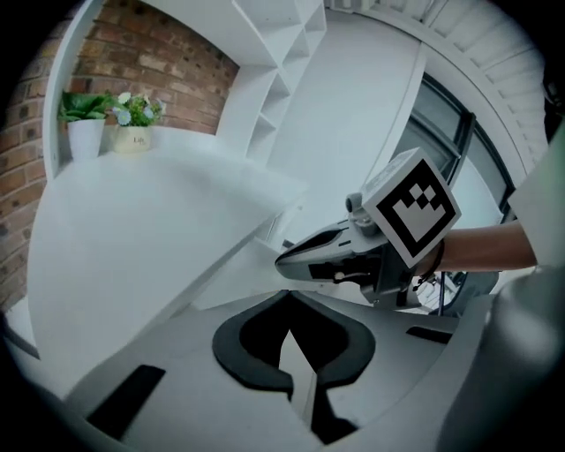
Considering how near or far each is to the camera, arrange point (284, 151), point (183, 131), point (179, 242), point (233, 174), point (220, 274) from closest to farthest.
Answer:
point (179, 242)
point (220, 274)
point (233, 174)
point (183, 131)
point (284, 151)

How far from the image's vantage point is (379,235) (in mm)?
93

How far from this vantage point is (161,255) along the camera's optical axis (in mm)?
90

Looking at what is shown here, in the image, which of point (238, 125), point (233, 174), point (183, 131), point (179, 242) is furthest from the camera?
point (238, 125)

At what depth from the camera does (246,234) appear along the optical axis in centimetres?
16.2

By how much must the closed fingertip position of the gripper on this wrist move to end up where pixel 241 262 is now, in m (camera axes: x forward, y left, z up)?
(0.255, 0.135, -0.054)

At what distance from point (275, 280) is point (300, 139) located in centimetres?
108.9

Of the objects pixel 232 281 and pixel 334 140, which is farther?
pixel 334 140

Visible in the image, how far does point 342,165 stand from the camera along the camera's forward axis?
1006 millimetres

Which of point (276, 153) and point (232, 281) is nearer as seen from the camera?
point (232, 281)

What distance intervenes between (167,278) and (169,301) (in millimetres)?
20

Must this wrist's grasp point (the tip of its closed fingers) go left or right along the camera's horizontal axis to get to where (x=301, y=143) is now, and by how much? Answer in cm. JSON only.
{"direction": "right", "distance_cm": 12.3}

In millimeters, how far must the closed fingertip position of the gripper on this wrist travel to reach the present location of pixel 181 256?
104

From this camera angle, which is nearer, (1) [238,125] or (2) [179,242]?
(2) [179,242]

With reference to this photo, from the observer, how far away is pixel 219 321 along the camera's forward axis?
5.8 cm

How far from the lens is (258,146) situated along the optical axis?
0.830 meters

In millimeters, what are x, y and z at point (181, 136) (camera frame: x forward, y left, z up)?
(439, 464, 397)

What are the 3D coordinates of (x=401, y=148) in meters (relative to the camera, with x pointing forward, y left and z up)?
(1.055, -1.247, 0.830)

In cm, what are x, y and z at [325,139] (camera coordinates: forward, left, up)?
(95.4, -32.1, 69.5)

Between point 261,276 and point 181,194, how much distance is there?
0.279 meters

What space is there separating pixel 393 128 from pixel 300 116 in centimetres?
78.2

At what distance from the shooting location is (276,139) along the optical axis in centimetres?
103.5

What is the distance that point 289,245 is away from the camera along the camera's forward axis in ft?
4.624

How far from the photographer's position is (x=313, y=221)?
124.9cm

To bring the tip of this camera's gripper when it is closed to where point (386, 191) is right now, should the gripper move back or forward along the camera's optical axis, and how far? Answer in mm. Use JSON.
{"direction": "back", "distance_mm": 37}

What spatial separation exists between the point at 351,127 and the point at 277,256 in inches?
45.35

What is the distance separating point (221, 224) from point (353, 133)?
1209 millimetres
